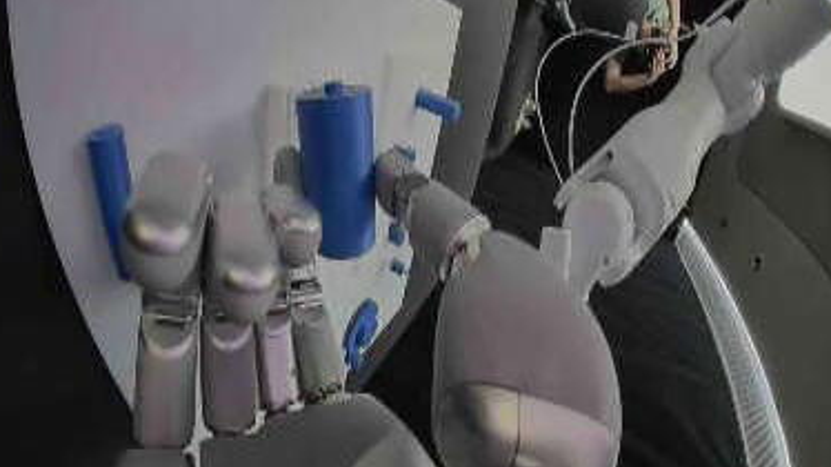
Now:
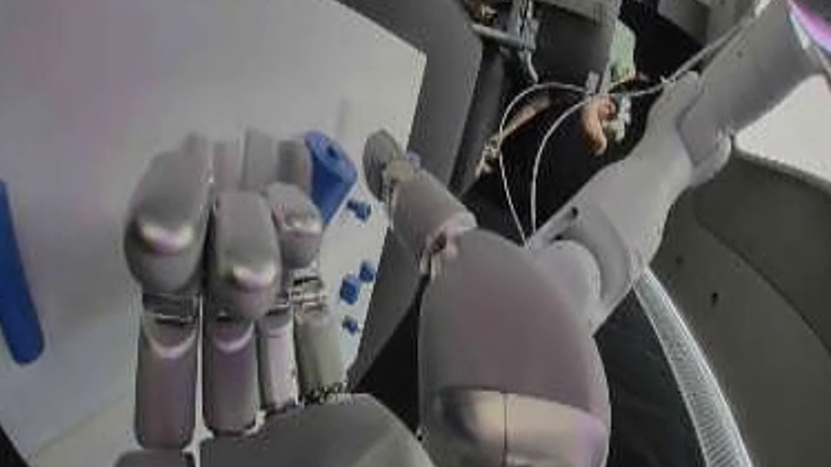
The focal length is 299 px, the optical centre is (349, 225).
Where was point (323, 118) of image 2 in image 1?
[367, 73]
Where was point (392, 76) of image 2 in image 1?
[430, 31]
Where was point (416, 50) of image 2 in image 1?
[452, 4]
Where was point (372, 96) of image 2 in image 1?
[411, 51]
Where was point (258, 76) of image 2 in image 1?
[309, 38]
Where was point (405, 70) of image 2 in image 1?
[442, 24]
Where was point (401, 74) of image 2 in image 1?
[438, 29]
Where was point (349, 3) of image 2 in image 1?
out of view
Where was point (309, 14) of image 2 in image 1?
out of view
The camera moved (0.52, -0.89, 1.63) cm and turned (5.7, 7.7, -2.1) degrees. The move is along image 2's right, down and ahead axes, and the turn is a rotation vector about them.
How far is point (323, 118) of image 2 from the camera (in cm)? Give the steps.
Same point in image 1: (367, 73)
Lens distortion: too large to triangulate
Estimated depth ≈ 19.5 cm
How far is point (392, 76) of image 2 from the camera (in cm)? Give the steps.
Same point in image 1: (430, 31)
Lens distortion: too large to triangulate
Estimated depth ≈ 26.2 cm
